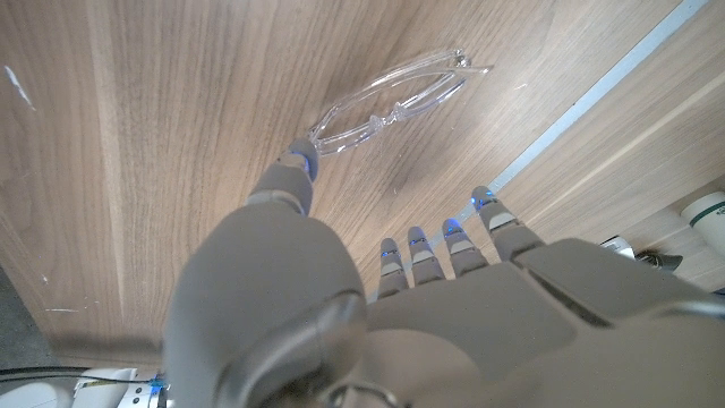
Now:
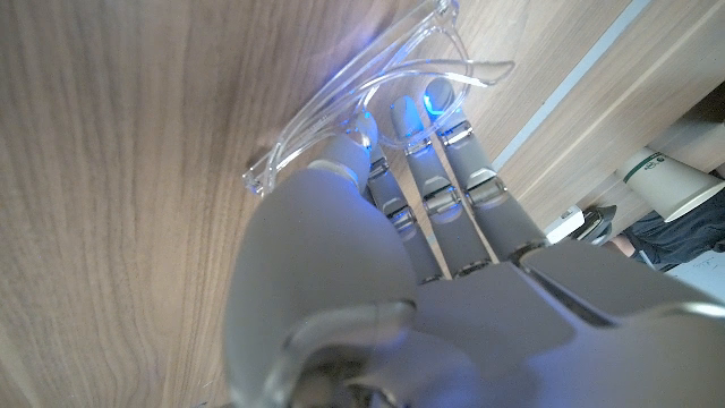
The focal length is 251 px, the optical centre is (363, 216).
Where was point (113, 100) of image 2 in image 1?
[224, 40]
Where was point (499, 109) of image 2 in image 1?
[524, 101]
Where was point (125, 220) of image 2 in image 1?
[211, 135]
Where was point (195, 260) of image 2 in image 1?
[249, 184]
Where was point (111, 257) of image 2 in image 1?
[196, 164]
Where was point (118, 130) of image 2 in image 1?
[222, 63]
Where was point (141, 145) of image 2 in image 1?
[233, 77]
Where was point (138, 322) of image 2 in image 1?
[200, 229]
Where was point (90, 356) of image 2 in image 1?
[163, 249]
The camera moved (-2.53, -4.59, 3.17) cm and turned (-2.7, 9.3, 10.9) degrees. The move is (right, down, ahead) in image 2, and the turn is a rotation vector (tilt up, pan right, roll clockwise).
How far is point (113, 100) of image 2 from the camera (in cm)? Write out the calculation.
Match in image 1: (224, 40)
Lens distortion: small, but non-square pixels can throw off triangulation
Depth ≈ 11.3 cm
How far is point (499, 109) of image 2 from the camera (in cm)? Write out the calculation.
Match in image 1: (524, 101)
Lens distortion: small, but non-square pixels can throw off triangulation
Depth ≈ 20.3 cm
